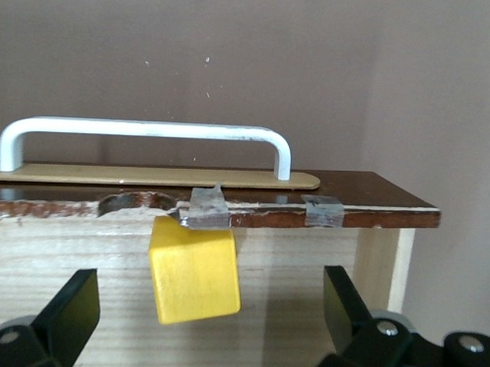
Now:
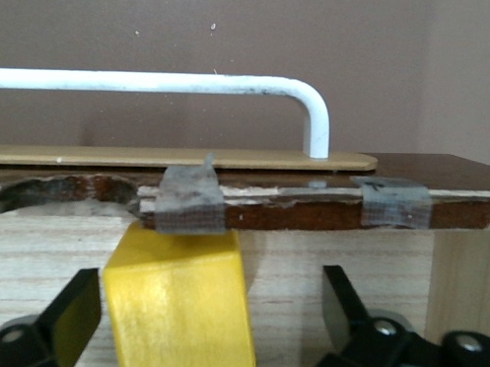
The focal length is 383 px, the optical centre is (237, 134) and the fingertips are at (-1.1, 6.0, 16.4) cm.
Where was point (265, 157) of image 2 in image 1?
[250, 179]
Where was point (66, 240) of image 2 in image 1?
[109, 227]
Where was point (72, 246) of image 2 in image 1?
[113, 231]
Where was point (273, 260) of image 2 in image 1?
[251, 242]
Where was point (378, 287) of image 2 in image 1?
[320, 260]
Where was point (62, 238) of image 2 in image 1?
[106, 226]
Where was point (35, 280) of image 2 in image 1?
[86, 255]
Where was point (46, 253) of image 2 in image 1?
[95, 236]
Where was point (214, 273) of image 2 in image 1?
[217, 251]
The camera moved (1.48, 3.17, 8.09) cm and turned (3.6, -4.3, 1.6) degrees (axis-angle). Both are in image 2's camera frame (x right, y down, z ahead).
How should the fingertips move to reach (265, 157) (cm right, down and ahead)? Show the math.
In image 1: (250, 179)
Lens distortion: small
Without the rotation = (250, 179) rotated by (-3.6, 4.3, -1.6) degrees = (281, 203)
Disparity in y = 203 - 157 = 46 px
Pixels from centre = 203 - 134 = 69 px
Depth = (focal length * move down - pixels from centre * move ahead) / disparity = (383 * 3.17 - 69 * 8.09) / 46 = (1214.11 - 558.21) / 46 = 655.9 / 46 = 14.3 cm
Right of the camera = (x - centre x) * depth / focal length = (265 - 237) * 14.3 / 383 = 1.0 cm
Down from the camera = (y - centre y) * depth / focal length = (157 - 134) * 14.3 / 383 = 0.9 cm
Offset = (right, down, depth) - fingertips = (1.0, 0.9, 14.3) - (-1.1, 6.0, 16.4) = (2.1, -5.1, -2.1) cm
If I closed now, would that point be between the fingertips? no
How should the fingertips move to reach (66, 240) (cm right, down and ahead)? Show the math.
In image 1: (109, 227)
Lens distortion: small
Without the rotation = (109, 227) rotated by (-3.6, 4.3, -1.6) degrees = (141, 254)
Disparity in x = 141 - 66 = 75 px
Pixels from centre = 141 - 237 = -96 px
Depth = (focal length * move right - pixels from centre * move ahead) / disparity = (383 * 1.48 - (-96) * 8.09) / 75 = (566.84 - (-776.64)) / 75 = 1343.48 / 75 = 17.9 cm
Right of the camera = (x - centre x) * depth / focal length = (66 - 237) * 17.9 / 383 = -8.0 cm
Down from the camera = (y - centre y) * depth / focal length = (240 - 134) * 17.9 / 383 = 5.0 cm
Offset = (right, down, depth) - fingertips = (-8.0, 5.0, 17.9) - (-1.1, 6.0, 16.4) = (-6.9, -1.0, 1.5) cm
If I closed now, would that point be between the fingertips? no
